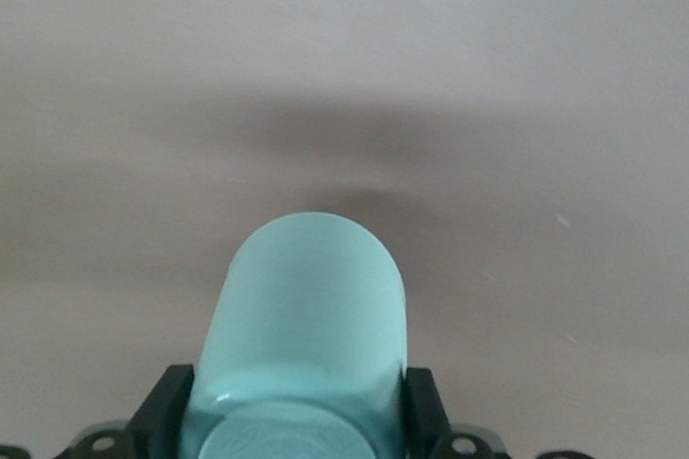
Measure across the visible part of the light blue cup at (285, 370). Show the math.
Physical span ~ 5.5 cm
Endpoints: (198, 369), (403, 372)
Span in the image = sqrt((403 - 198)**2 + (372 - 369)**2) = 205 px
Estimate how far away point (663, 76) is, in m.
0.298
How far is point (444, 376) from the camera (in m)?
0.353
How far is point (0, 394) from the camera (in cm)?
37.3
